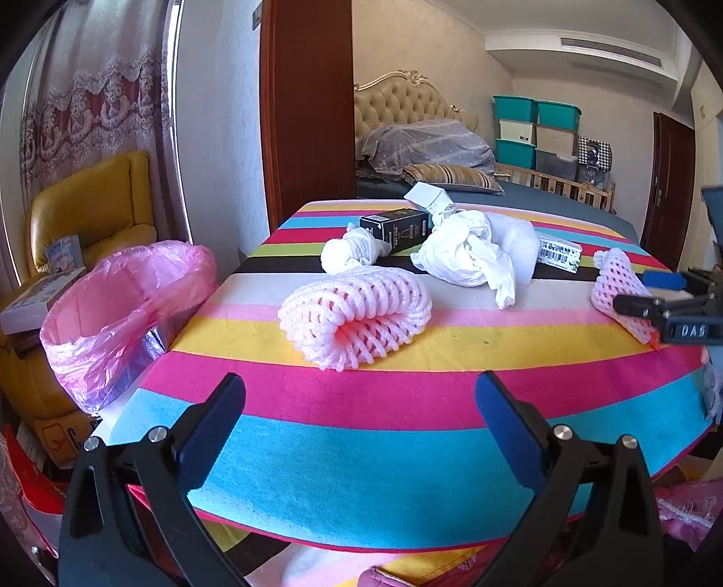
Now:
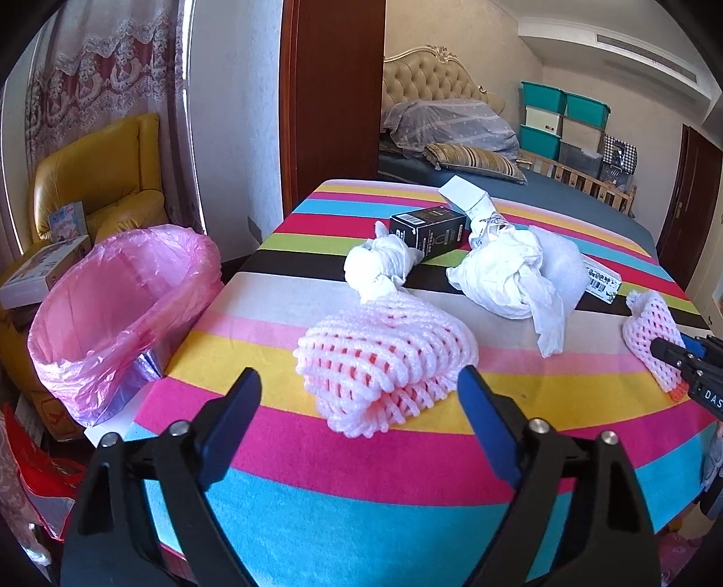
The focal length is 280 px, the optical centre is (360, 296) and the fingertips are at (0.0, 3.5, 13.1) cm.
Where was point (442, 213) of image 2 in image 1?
[406, 212]
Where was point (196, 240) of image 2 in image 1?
[195, 249]
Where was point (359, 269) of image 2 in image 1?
[333, 256]
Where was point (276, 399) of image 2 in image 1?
[263, 356]
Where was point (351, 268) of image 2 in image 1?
[325, 256]
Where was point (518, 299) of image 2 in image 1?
[470, 264]
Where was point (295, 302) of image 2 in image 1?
[281, 290]
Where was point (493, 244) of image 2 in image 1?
[444, 223]
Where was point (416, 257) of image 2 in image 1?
[383, 247]
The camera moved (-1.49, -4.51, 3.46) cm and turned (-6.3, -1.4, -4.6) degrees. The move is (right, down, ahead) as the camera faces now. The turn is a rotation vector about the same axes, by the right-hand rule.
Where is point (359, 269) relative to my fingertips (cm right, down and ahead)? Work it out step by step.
Same point in image 1: (333, 256)
Lens distortion: small
Without the rotation = (333, 256) rotated by (6.3, 1.4, 4.6) degrees = (344, 222)
Shift in y = 222 − 269 = -47 px
Pixels from centre = 222 − 296 = -74 px
Depth = (focal length × move down − pixels from centre × move ahead) ÷ shift = (280 × (-4.51) − (-74) × 3.46) ÷ (-47) = (-1262.8 − (-256.04)) ÷ (-47) = -1006.76 ÷ (-47) = 21.4 cm
Right of the camera = (x − centre x) × depth ÷ focal length = (359 − 360) × 21.4 ÷ 280 = -0.1 cm
Down from the camera = (y − centre y) × depth ÷ focal length = (269 − 296) × 21.4 ÷ 280 = -2.1 cm
From the fingertips = (right, down, depth) − fingertips = (-0.1, -2.1, 21.4) − (0.0, 3.5, 13.1) = (-0.1, -5.6, 8.3) cm
Would the fingertips close on that exact spot? no
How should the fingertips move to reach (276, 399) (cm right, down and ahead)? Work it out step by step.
Same point in image 1: (263, 356)
Lens distortion: small
Without the rotation = (263, 356) rotated by (6.3, 1.4, 4.6) degrees = (269, 317)
Shift in y = 317 − 399 = -82 px
Pixels from centre = 317 − 296 = 21 px
Depth = (focal length × move down − pixels from centre × move ahead) ÷ shift = (280 × (-4.51) − 21 × 3.46) ÷ (-82) = (-1262.8 − 72.66) ÷ (-82) = -1335.46 ÷ (-82) = 16.3 cm
Right of the camera ≈ -5.3 cm
Down from the camera ≈ 6.5 cm
From the fingertips = (right, down, depth) − fingertips = (-5.3, 6.5, 16.3) − (0.0, 3.5, 13.1) = (-5.3, 3.0, 3.2) cm
Would the fingertips close on that exact spot? no
